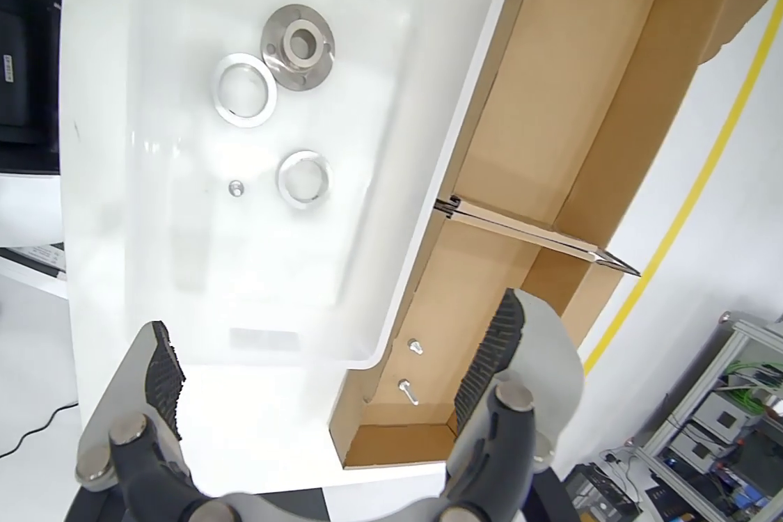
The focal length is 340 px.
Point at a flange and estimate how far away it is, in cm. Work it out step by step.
Pixel: (300, 44)
Edge pixels: (267, 65), (329, 28)
Span in the image = sqrt((329 - 267)**2 + (65 - 28)**2) = 72 px
True span ~ 5.4 cm
Depth = focal length * true span / span in the image = 340 * 5.4 / 72 = 25.5 cm
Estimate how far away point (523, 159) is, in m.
0.351
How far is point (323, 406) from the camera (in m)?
0.439
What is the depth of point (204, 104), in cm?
25.3
